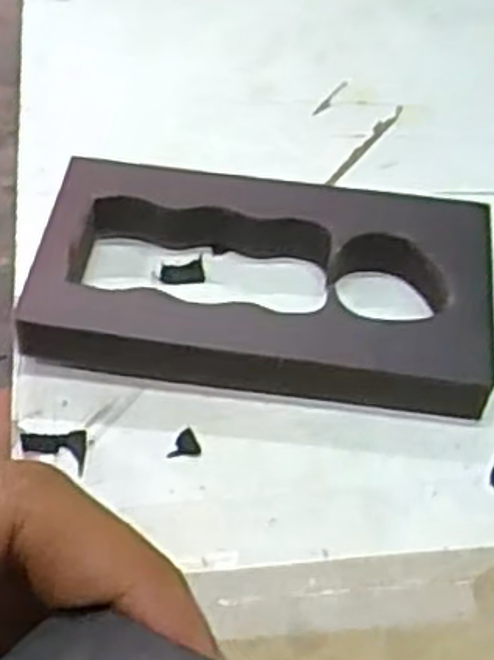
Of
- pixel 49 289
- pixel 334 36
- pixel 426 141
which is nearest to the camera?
pixel 49 289

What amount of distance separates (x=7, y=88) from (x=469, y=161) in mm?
1204

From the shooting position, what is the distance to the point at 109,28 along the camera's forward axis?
0.44 meters

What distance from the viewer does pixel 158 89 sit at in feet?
1.35

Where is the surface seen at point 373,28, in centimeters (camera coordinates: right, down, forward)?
(5.3, -12.8, 42.8)

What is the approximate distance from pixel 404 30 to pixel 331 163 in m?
0.09

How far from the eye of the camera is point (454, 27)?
436 millimetres

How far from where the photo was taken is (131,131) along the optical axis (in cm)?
40.1

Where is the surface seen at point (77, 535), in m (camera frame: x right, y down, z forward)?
(-0.025, 0.030, 0.140)

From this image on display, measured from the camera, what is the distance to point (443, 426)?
298 mm

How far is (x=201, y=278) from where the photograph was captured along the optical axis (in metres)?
0.34

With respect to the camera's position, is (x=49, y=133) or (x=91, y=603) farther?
(x=49, y=133)

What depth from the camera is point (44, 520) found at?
0.14 metres

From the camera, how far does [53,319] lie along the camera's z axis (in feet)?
0.95

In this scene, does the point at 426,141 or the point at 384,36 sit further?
the point at 384,36

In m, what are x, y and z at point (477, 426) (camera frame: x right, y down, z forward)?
(0.069, 0.029, 0.299)

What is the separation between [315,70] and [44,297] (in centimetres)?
17.6

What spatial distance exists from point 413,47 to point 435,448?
200 millimetres

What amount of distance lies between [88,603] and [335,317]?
0.570 feet

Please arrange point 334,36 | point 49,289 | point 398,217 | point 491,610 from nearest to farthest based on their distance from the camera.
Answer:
point 491,610 → point 49,289 → point 398,217 → point 334,36

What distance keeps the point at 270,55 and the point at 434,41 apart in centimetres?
7.0

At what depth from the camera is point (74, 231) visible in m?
0.32

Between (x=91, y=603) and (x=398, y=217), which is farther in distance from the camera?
(x=398, y=217)
